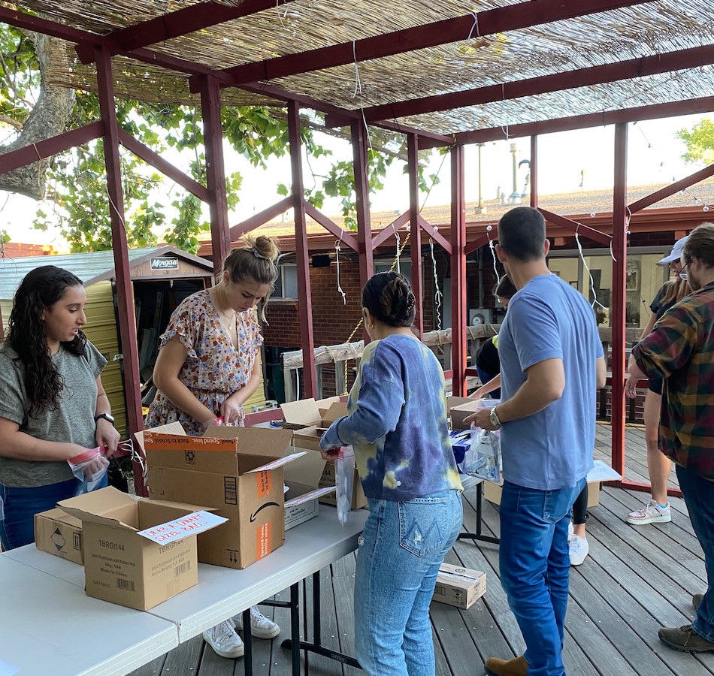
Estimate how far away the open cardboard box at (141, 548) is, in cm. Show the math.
Edges: (77, 518), (224, 518)
Actual size: about 35.5 cm
Apparent size = 224 - 77 = 147 px
Focal length: about 620 px
Depth = focal length * actual size / apparent size = 620 * 35.5 / 147 = 149.7 cm
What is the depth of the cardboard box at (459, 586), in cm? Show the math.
Edges: (436, 580), (485, 592)
Actual size: about 24.7 cm
Apparent size = sqrt((485 - 436)^2 + (592 - 580)^2) = 50 px
Depth = focal length * actual size / apparent size = 620 * 24.7 / 50 = 306.3 cm
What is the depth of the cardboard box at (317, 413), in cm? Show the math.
Edges: (280, 409), (346, 403)
Actual size: about 27.5 cm
Apparent size = sqrt((346 - 280)^2 + (409 - 403)^2) = 66 px
Depth = focal length * actual size / apparent size = 620 * 27.5 / 66 = 258.3 cm
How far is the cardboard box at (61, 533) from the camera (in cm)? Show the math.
Edges: (58, 508), (58, 557)
Actual size: about 14.2 cm
Apparent size = 557 - 508 = 49 px
Depth = focal length * actual size / apparent size = 620 * 14.2 / 49 = 179.7 cm
